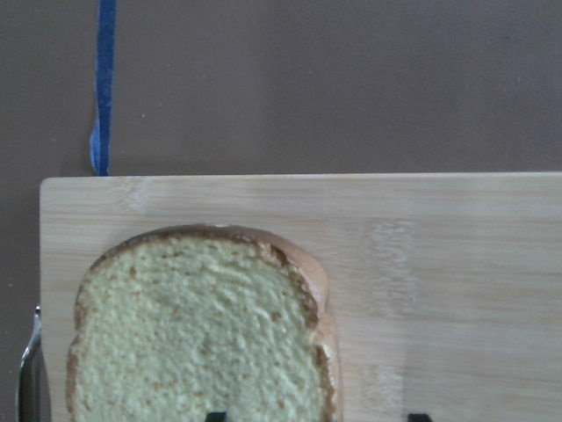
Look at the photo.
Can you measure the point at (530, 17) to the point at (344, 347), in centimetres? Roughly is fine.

The straight-line distance between the point at (530, 17) and the point at (344, 347) is 15 centimetres.

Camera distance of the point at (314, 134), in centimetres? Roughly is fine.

In camera coordinates, the point at (314, 134) has a depth of 18 centimetres.

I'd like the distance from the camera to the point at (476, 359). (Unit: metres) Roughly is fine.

From where the picture was taken, the point at (476, 359) is about 0.15 metres away.

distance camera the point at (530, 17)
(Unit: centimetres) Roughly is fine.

In this image, the depth of the point at (530, 17) is roughly 16 centimetres.

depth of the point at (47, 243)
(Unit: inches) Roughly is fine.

Along the camera's viewing axis, the point at (47, 243) is 8 inches out.

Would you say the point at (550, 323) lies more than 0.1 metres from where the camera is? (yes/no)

yes

